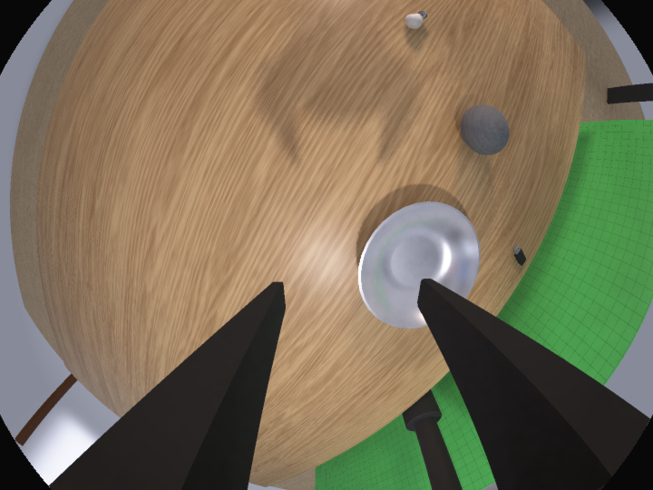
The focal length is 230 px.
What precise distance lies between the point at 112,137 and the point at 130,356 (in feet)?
1.579

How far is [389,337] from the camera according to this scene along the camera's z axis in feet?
1.081

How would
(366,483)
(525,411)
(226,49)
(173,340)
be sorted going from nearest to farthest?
1. (525,411)
2. (226,49)
3. (173,340)
4. (366,483)

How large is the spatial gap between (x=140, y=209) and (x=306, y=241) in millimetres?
270

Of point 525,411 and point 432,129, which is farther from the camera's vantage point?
point 432,129

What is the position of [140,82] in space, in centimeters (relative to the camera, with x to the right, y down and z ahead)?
(-30.1, -26.3, 21.3)

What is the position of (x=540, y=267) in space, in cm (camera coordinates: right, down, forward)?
(63.1, 6.6, 46.5)

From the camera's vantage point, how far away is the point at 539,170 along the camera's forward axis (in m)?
0.255

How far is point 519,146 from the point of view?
0.808 feet

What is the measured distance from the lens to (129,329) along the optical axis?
1.107 feet

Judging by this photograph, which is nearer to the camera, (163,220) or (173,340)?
(163,220)

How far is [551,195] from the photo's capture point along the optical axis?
26.5cm

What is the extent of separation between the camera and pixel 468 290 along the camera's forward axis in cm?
26.6

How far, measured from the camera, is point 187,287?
1.003 ft

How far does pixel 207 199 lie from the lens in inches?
10.65

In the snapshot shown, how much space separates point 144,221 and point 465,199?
476 millimetres

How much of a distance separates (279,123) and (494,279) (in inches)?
15.66
